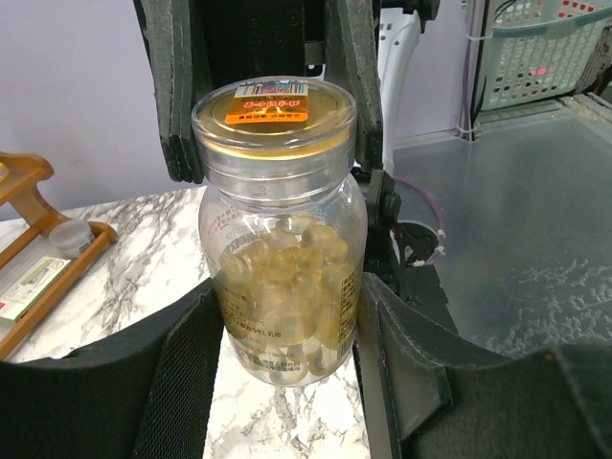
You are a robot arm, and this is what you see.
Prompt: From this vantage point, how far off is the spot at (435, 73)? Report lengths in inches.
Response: Maybe 26.7 inches.

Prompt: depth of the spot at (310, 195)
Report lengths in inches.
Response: Maybe 3.5 inches.

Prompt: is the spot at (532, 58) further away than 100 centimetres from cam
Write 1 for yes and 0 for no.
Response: 0

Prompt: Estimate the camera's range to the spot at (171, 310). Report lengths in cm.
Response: It's about 10.4 centimetres away.

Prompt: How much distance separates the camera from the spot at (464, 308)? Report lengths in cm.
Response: The depth is 45.5 centimetres.

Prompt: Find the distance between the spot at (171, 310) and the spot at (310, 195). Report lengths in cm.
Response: Roughly 5.1 centimetres in a straight line.

